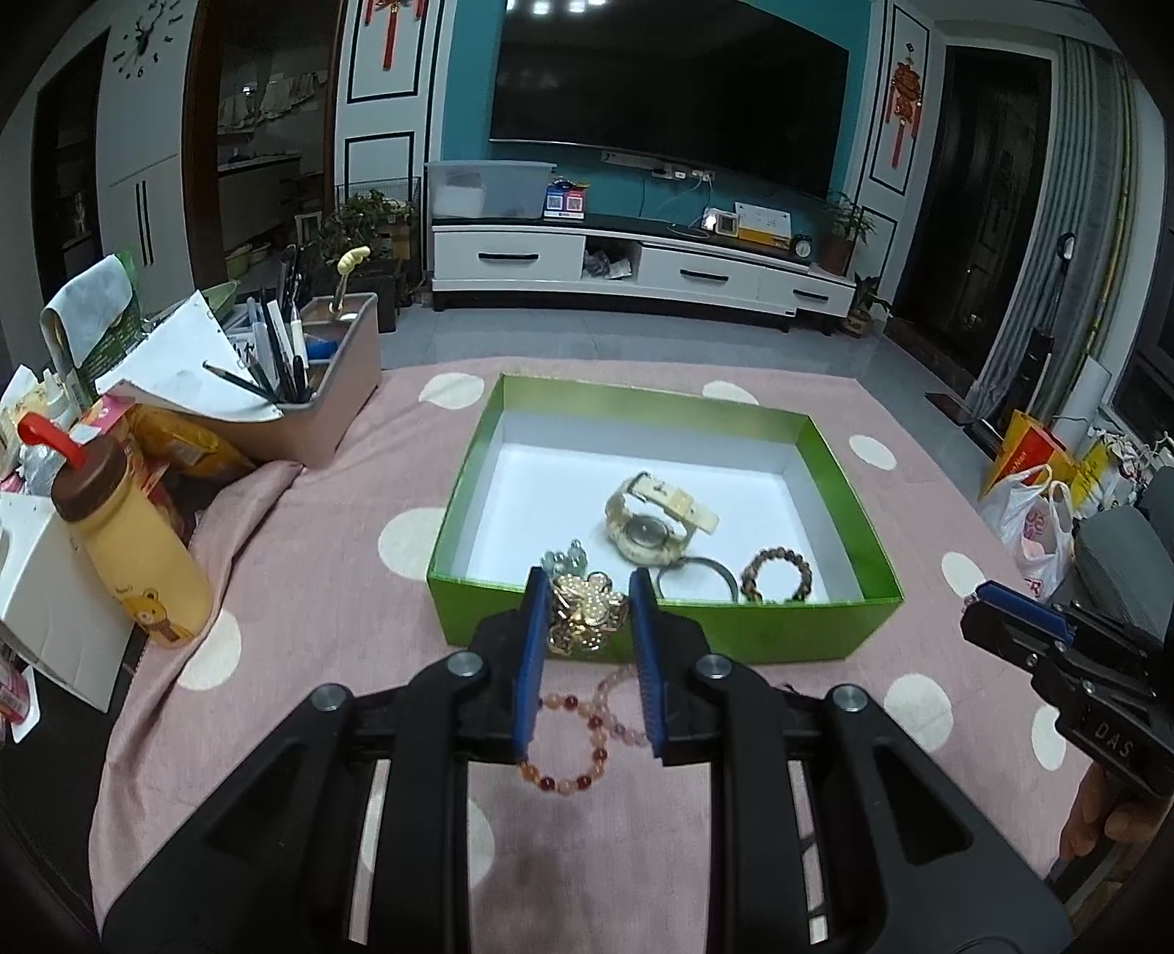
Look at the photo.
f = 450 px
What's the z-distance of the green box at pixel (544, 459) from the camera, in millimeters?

397

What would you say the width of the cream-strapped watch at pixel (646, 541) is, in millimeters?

66

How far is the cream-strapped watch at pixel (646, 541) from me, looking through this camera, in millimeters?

315

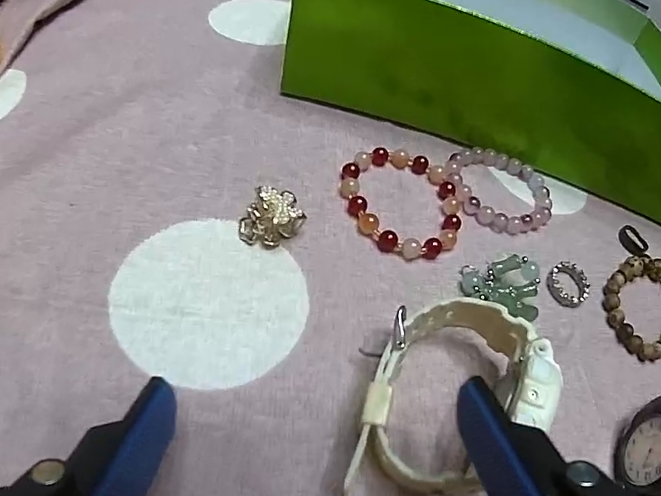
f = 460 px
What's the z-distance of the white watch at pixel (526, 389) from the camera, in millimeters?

115

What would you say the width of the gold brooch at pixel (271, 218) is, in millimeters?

22

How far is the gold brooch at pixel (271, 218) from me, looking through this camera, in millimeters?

169

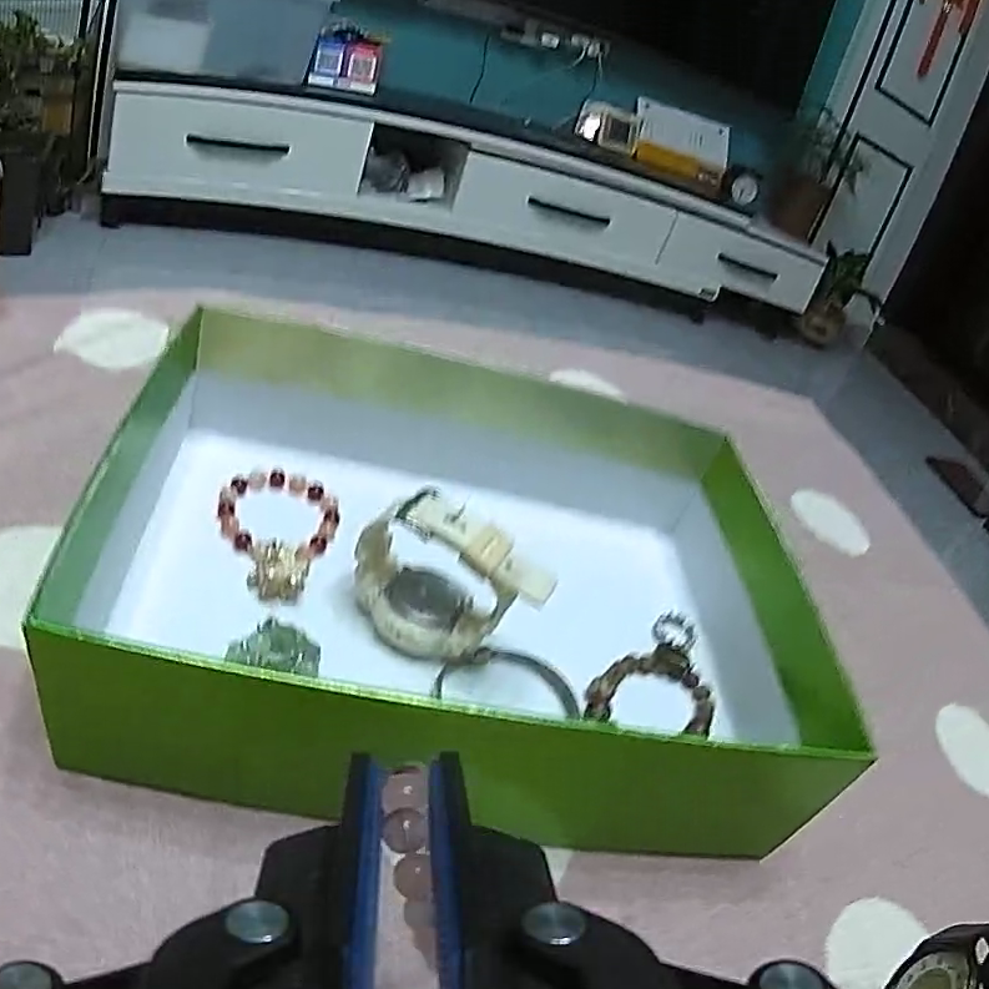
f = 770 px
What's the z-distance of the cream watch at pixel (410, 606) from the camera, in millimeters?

309

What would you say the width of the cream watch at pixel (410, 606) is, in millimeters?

65

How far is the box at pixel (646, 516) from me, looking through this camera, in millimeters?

411

